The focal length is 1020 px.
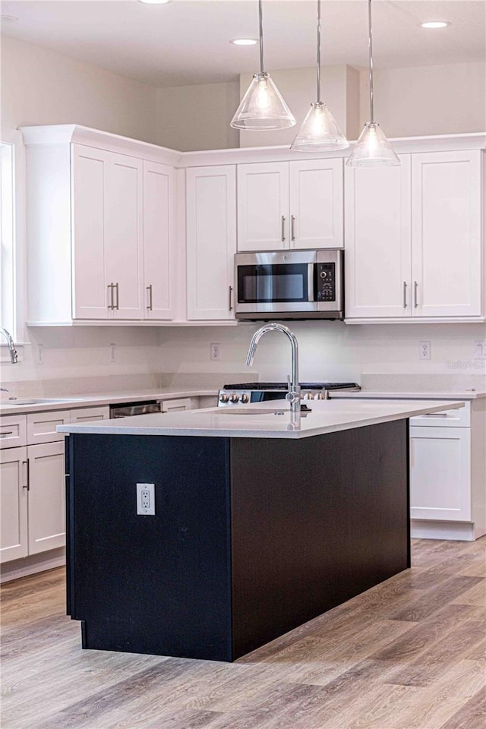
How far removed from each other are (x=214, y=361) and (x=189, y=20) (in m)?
2.41

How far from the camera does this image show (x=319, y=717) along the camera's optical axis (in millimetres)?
3070

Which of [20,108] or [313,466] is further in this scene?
[20,108]

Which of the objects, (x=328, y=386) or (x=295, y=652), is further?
(x=328, y=386)

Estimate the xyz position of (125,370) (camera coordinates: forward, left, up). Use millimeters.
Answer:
(6832, 786, -38)

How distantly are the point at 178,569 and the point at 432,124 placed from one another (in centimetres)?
387

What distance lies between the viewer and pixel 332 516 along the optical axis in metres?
4.39

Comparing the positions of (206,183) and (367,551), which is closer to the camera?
(367,551)

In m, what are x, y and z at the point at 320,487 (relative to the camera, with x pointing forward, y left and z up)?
(4.29, -0.33, -0.52)

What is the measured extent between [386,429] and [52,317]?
201 cm

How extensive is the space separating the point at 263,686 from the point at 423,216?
354cm

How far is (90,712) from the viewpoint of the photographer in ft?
10.3

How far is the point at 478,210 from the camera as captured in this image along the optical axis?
237 inches

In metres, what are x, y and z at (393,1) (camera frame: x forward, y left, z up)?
(5.15, -0.76, 1.84)

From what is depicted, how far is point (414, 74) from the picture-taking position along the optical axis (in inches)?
257

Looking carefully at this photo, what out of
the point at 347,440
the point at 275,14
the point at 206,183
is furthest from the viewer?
the point at 206,183

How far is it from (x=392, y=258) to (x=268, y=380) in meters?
1.25

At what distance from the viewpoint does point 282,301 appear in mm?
6410

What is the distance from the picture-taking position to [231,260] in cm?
657

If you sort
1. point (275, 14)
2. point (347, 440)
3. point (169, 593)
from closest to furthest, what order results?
1. point (169, 593)
2. point (347, 440)
3. point (275, 14)

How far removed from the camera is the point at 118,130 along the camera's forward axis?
6.70 metres

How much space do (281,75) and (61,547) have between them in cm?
334

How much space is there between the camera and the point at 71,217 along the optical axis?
569cm
